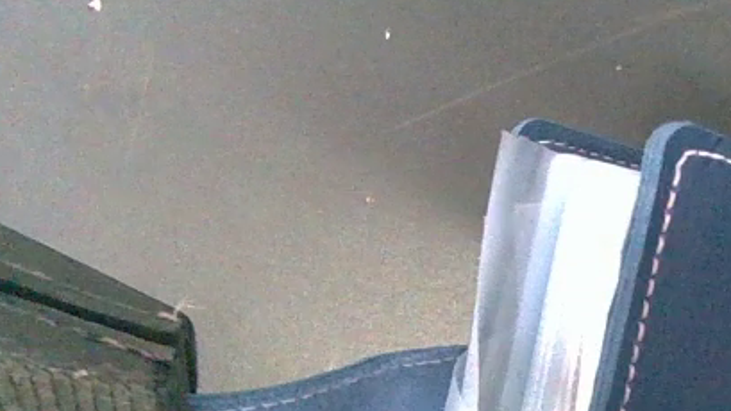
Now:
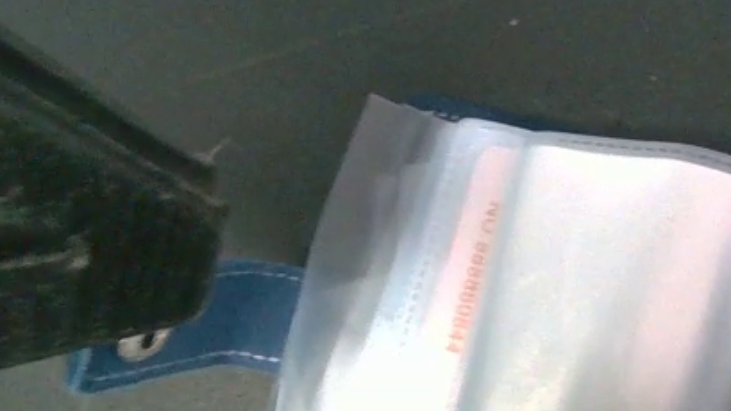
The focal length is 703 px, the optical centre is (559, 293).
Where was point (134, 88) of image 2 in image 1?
[356, 136]
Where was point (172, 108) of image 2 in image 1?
[380, 150]
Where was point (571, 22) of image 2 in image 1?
[665, 63]
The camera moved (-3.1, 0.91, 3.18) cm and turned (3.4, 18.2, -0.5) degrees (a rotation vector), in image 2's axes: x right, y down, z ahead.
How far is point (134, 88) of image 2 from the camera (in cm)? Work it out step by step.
In image 1: (356, 136)
Lens distortion: small
Corrected for the turn = (356, 136) rotated by (-3.4, -18.2, 0.5) degrees = (86, 155)
Disparity in y = 155 − 88 = 67 px
Pixels from centre = 155 − 293 = -138 px
Depth = (focal length × move down − pixels from centre × move ahead) / disparity = (703 × 0.91 − (-138) × 3.18) / 67 = (639.73 − (-438.84)) / 67 = 1078.57 / 67 = 16.1 cm
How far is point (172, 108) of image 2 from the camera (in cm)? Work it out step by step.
In image 1: (380, 150)
Lens distortion: small
Corrected for the turn = (380, 150) rotated by (-3.4, -18.2, 0.5) degrees = (117, 173)
Disparity in y = 173 − 108 = 65 px
Pixels from centre = 173 − 293 = -120 px
Depth = (focal length × move down − pixels from centre × move ahead) / disparity = (703 × 0.91 − (-120) × 3.18) / 65 = (639.73 − (-381.6)) / 65 = 1021.33 / 65 = 15.7 cm
